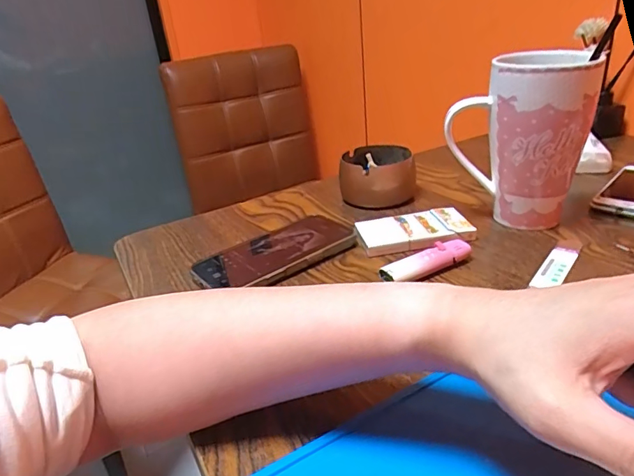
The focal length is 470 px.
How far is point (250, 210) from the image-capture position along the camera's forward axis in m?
0.559

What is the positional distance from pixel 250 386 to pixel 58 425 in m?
0.098

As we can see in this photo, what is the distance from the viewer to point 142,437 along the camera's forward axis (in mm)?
262

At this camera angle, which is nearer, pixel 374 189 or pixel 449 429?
pixel 449 429

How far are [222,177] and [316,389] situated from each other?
51.06 inches

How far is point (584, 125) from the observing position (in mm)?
399

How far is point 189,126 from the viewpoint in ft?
4.343

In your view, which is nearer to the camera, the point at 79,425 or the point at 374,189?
the point at 79,425

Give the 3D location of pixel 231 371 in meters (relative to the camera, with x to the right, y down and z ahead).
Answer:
(-0.044, 0.069, 0.241)

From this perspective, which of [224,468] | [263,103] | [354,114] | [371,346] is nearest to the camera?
[371,346]

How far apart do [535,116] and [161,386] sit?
13.80 inches

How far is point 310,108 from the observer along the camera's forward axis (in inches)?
59.12

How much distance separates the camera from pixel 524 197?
43.8 cm

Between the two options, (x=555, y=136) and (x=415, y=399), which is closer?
(x=415, y=399)

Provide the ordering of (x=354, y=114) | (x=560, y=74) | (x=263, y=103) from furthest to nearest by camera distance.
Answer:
(x=354, y=114) > (x=263, y=103) > (x=560, y=74)

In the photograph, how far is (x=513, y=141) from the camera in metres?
0.410

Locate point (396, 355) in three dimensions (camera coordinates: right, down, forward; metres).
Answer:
(0.037, 0.055, 0.217)

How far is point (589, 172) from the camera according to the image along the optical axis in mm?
569

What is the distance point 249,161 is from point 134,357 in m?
1.256

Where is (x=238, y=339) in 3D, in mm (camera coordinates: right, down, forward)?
(-40, 53, 241)

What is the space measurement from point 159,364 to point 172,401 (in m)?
0.021

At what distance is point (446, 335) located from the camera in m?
0.201

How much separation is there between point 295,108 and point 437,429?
1339mm
